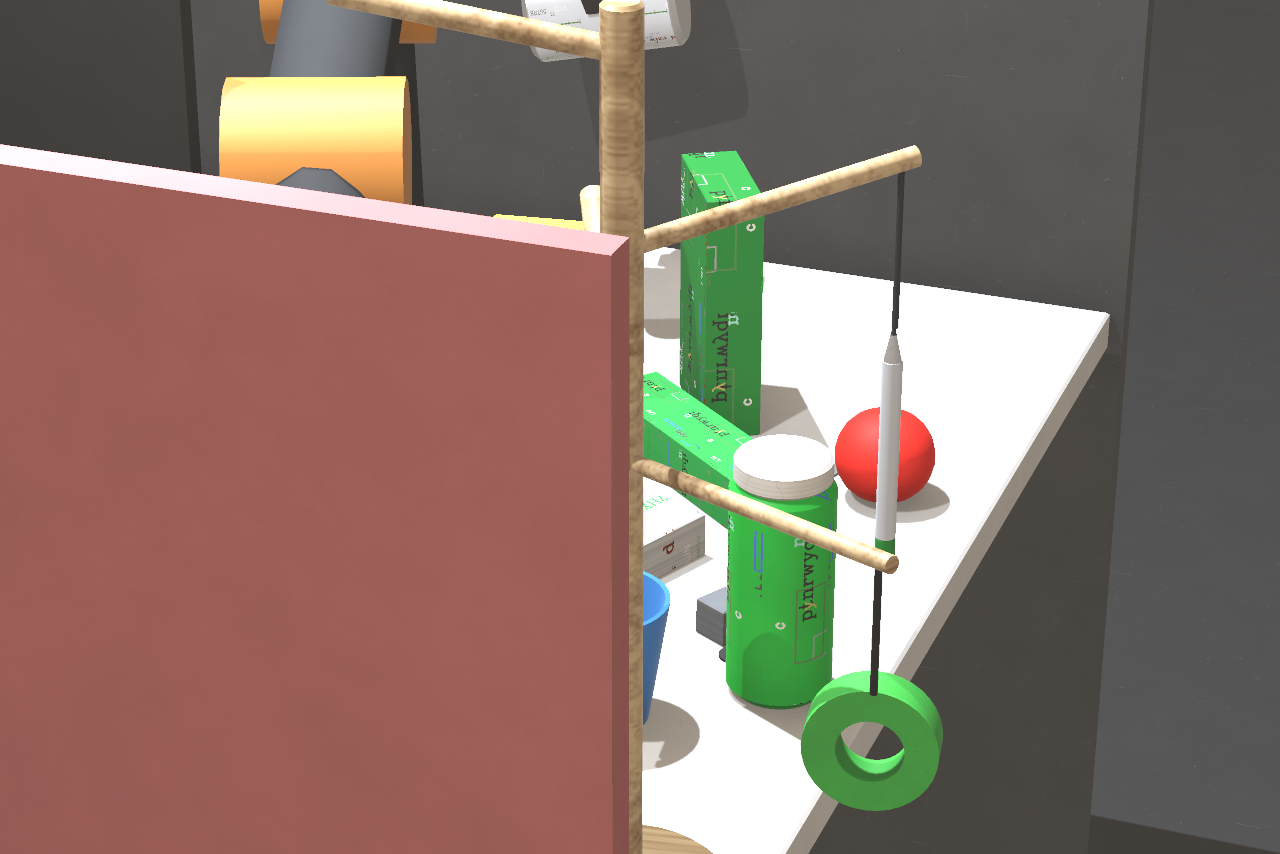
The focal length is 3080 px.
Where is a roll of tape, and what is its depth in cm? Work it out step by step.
Position in the image: (861, 773)
Edges: (858, 808), (885, 672)
Size in pixels = √((885 − 858)² + (808 − 672)²) = 139 px
Real size ≈ 6.7 cm
Distance from the camera = focal length × real size / size in pixels = 3080 × 6.7 / 139 = 148.5 cm
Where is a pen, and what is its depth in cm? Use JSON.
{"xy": [889, 446], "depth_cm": 154.0}
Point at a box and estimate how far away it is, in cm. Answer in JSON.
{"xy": [721, 293], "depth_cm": 203.6}
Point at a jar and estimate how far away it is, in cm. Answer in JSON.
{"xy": [780, 575], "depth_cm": 172.2}
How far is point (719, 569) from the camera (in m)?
1.917
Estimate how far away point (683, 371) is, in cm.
214.0
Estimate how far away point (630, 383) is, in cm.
145.4
